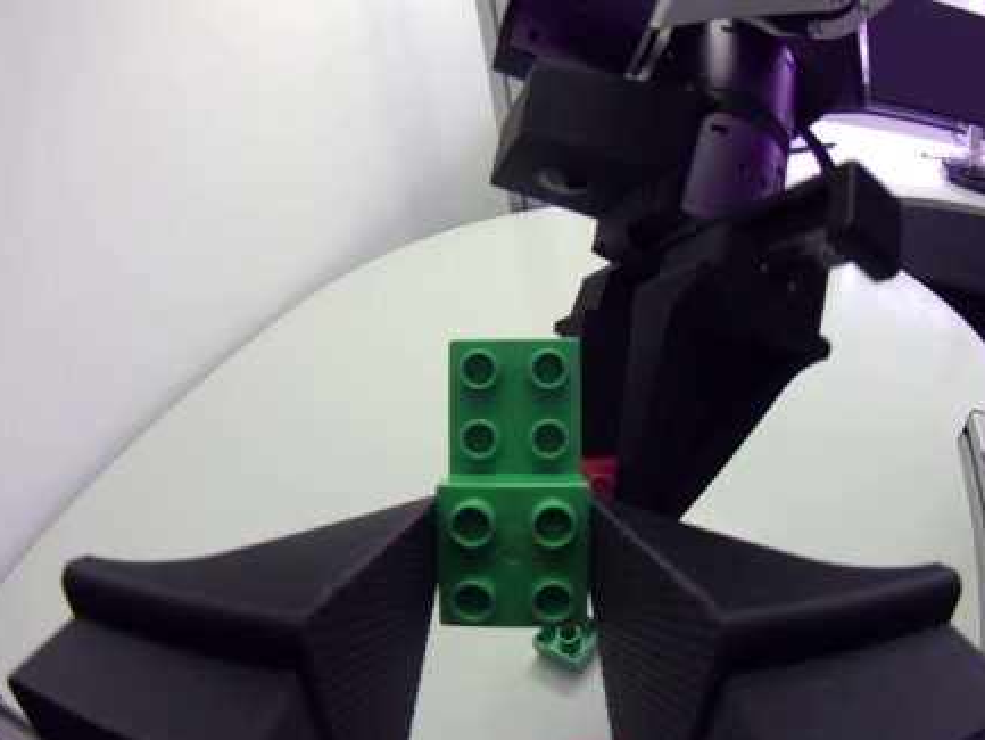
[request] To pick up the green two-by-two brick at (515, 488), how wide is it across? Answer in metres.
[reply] Close to 0.030 m.
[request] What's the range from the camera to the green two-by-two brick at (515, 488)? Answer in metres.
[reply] I'd say 0.107 m.
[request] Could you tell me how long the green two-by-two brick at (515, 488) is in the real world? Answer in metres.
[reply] I'd say 0.064 m.
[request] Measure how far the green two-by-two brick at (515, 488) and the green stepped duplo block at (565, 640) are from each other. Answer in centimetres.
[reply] It's about 21.2 cm.
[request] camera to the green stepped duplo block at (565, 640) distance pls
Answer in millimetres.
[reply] I'd say 270 mm.
